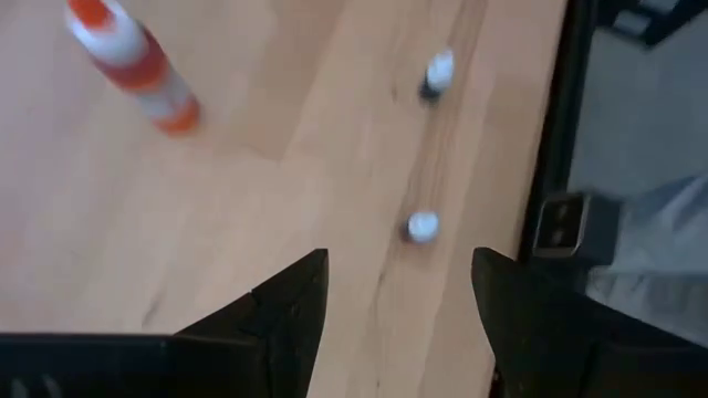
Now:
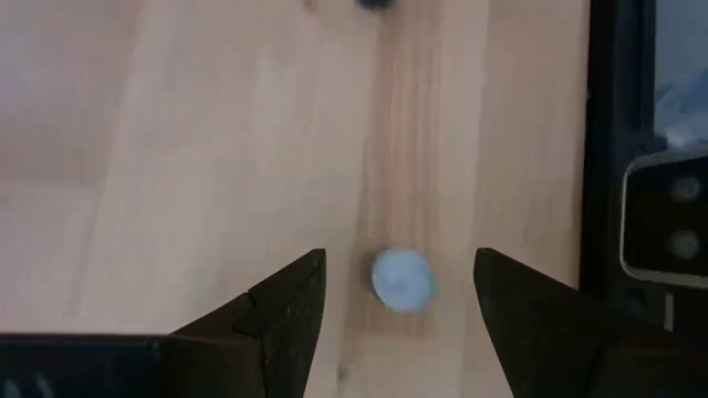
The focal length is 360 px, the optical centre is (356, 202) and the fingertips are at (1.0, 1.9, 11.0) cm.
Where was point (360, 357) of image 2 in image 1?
[391, 272]
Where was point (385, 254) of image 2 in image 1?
[416, 214]
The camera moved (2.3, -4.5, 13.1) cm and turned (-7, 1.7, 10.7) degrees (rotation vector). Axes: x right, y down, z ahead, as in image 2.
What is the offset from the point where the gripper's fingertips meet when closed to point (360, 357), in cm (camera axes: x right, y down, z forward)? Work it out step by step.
Same point in image 1: (391, 272)
Lens distortion: small
Without the rotation = (391, 272) rotated by (7, -1.7, -10.7) degrees = (388, 221)
Disparity in y = 221 - 357 = -136 px
Pixels from centre = 221 - 202 = 19 px
Depth = (focal length * move down - pixels from centre * move ahead) / disparity = (360 * (-4.5) - 19 * 13.1) / (-136) = (-1620 - 248.9) / (-136) = -1868.9 / (-136) = 13.7 cm
Right of the camera = (x - centre x) * depth / focal length = (360 - 356) * 13.7 / 360 = 0.2 cm
Down from the camera = (y - centre y) * depth / focal length = (357 - 202) * 13.7 / 360 = 5.9 cm
Offset = (right, down, depth) - fingertips = (0.2, 5.9, 13.7) - (1.0, 1.9, 11.0) = (-0.8, 4.0, 2.7) cm
Between the fingers? no
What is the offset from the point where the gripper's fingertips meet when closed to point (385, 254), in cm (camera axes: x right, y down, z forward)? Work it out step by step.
Same point in image 1: (416, 214)
Lens distortion: small
Without the rotation = (416, 214) rotated by (7, -1.7, -10.7) degrees = (402, 160)
Disparity in y = 160 - 254 = -94 px
Pixels from centre = 160 - 202 = -42 px
Depth = (focal length * move down - pixels from centre * move ahead) / disparity = (360 * (-4.5) - (-42) * 13.1) / (-94) = (-1620 - (-550.2)) / (-94) = -1069.8 / (-94) = 11.4 cm
Right of the camera = (x - centre x) * depth / focal length = (385 - 356) * 11.4 / 360 = 0.9 cm
Down from the camera = (y - centre y) * depth / focal length = (254 - 202) * 11.4 / 360 = 1.6 cm
Offset = (right, down, depth) - fingertips = (0.9, 1.6, 11.4) - (1.0, 1.9, 11.0) = (-0.1, -0.3, 0.4) cm
Between the fingers? maybe
